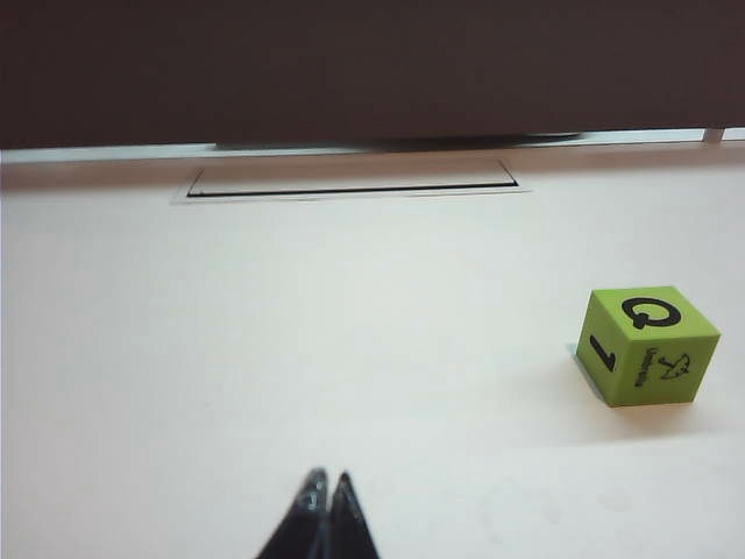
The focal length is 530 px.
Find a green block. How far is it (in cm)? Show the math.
Position in the image: (645, 349)
Opposite edges: (645, 287), (652, 404)
Apparent span = sqrt((652 - 645)^2 + (404 - 287)^2) = 117 px
Physical span: about 7.0 cm
Distance from the camera = focal length * physical span / apparent span = 530 * 7.0 / 117 = 31.7 cm
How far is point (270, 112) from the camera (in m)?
0.680
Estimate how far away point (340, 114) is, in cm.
68.7
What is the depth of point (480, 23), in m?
0.635
